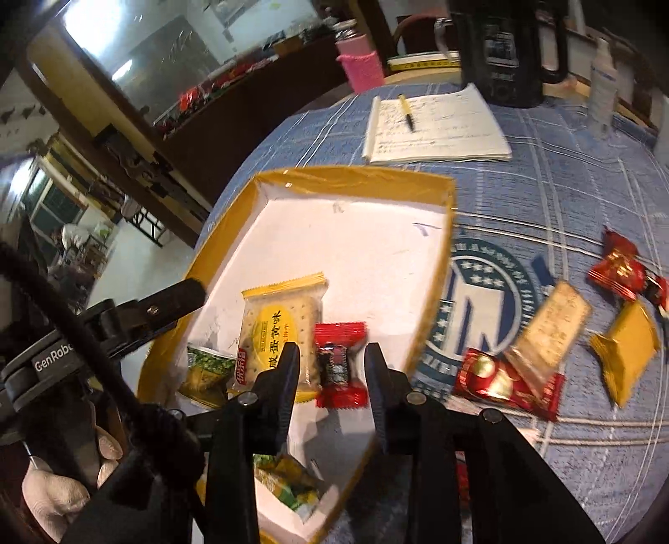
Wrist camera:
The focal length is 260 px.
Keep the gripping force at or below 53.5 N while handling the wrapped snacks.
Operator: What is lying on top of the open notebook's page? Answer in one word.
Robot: Pen
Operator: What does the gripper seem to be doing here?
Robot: It seems to be sorting wrapped snacks between the tray and the table.
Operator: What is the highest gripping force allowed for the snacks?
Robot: The highest gripping force allowed is 53.5 N.
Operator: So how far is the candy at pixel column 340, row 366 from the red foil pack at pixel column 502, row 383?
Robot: Looks like 10.7 cm.
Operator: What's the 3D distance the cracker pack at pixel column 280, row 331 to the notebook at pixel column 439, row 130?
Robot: Around 29.6 cm.
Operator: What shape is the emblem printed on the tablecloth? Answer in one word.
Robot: Round
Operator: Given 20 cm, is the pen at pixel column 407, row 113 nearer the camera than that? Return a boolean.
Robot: false
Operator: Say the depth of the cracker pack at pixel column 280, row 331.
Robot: Maybe 19.0 cm.
